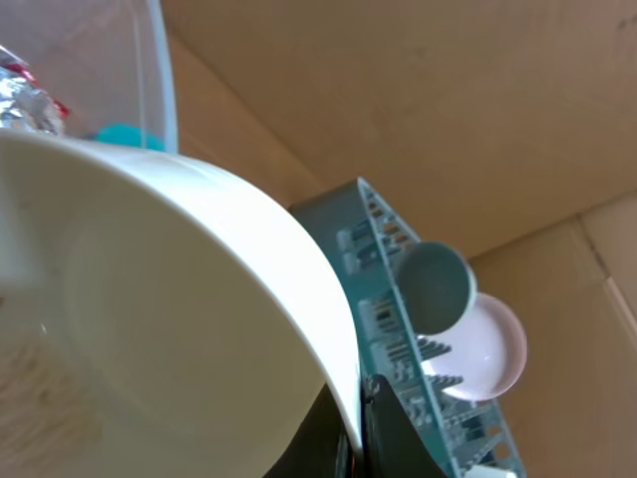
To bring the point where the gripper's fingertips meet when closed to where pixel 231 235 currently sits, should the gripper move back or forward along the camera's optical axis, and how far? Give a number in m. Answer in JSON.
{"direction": "back", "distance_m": 0.017}

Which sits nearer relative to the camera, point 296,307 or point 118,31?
point 296,307

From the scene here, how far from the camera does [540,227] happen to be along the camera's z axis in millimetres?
1133

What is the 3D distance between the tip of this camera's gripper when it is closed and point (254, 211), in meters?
0.045

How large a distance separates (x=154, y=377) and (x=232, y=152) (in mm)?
408

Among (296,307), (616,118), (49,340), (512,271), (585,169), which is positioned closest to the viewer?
(296,307)

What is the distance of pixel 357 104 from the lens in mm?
664

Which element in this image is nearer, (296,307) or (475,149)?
(296,307)

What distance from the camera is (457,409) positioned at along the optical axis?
2.654 ft

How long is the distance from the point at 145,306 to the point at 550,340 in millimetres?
1166

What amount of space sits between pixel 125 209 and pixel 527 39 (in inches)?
26.67

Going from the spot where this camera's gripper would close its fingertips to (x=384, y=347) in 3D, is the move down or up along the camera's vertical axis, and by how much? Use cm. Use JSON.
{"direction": "down", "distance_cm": 8.8}

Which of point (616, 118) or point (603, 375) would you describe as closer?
point (616, 118)

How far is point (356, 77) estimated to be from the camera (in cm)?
62.3

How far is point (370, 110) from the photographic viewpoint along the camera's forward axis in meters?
0.679

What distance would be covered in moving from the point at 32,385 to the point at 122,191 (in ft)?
0.214

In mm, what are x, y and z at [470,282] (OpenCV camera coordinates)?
(179, 51, 493)

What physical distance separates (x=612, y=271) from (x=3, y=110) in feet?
4.059

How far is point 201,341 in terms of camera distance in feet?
0.426

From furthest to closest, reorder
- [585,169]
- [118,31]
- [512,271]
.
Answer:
[512,271], [585,169], [118,31]

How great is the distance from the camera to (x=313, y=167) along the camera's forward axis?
0.766 meters

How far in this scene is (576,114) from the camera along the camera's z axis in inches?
30.27

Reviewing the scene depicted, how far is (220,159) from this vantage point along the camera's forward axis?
48.1 cm

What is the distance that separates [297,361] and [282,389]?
0.012 m

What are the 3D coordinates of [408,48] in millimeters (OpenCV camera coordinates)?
(126, -267, 594)

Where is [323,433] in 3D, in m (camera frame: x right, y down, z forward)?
(0.001, 0.030, 0.066)

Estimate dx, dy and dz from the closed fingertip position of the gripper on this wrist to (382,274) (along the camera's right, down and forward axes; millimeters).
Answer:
(69, 7, 410)
